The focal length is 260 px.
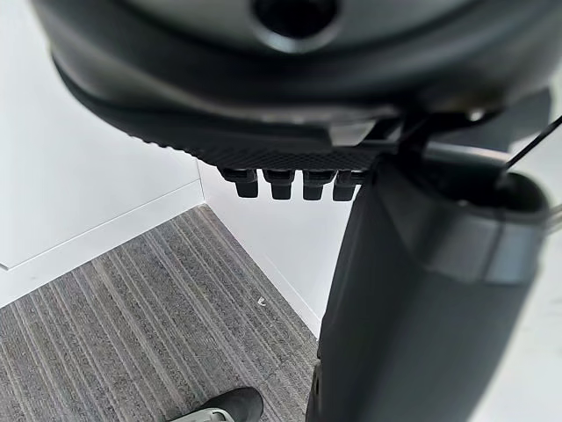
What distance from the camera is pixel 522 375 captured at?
208 mm

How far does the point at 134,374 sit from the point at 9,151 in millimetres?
426

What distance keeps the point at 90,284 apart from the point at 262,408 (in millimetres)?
445

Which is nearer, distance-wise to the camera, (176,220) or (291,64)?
(291,64)

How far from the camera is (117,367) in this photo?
0.507m

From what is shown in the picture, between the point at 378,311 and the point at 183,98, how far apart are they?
5.4cm

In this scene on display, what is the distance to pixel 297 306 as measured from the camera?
0.584 m

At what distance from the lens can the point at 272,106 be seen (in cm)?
5.1

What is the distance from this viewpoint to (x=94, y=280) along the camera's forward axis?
57.3 cm

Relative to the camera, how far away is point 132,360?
0.518 meters

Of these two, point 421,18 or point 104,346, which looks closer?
point 421,18

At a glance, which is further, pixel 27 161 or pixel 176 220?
pixel 176 220

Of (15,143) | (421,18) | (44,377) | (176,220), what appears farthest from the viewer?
(176,220)

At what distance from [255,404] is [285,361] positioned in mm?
96

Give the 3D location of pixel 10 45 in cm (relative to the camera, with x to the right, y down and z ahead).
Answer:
(-30.3, -19.2, 26.8)

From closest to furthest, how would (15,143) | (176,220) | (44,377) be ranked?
1. (15,143)
2. (44,377)
3. (176,220)

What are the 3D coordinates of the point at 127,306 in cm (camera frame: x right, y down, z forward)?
(-35.2, 17.5, 56.0)

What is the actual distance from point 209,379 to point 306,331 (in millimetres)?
219

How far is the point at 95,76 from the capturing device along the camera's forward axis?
4.9 cm

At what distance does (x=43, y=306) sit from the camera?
532 mm

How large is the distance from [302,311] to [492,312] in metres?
0.562

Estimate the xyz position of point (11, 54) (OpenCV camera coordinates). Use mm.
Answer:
(-309, -185, 275)

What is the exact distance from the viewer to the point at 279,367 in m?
0.557
